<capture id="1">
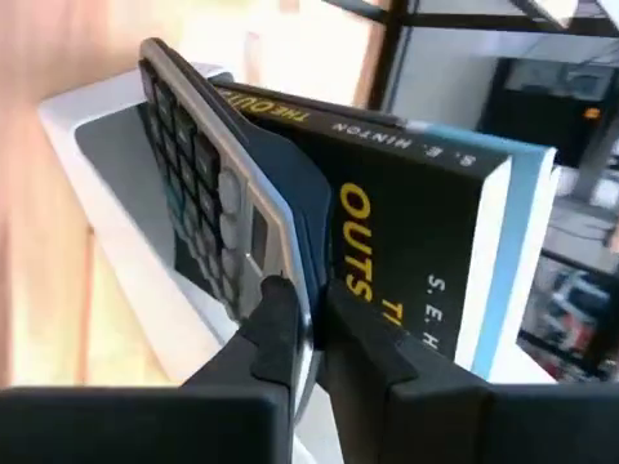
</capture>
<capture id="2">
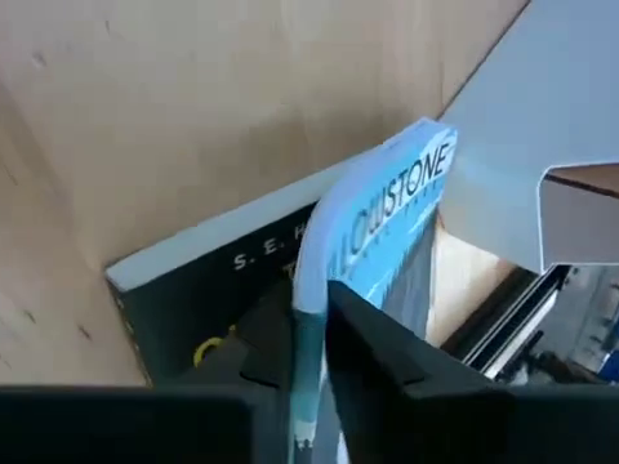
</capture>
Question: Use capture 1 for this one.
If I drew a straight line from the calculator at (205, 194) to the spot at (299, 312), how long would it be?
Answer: Approximately 2.4 in

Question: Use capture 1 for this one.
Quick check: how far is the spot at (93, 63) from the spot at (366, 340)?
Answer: Approximately 8.8 in

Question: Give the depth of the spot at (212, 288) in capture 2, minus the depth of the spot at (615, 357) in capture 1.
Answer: -79.7 in

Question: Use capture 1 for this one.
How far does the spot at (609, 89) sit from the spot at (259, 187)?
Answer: Approximately 95.2 in

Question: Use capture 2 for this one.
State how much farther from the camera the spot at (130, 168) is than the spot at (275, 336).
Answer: Approximately 2.0 in

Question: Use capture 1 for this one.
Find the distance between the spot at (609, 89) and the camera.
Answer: Approximately 78.5 in

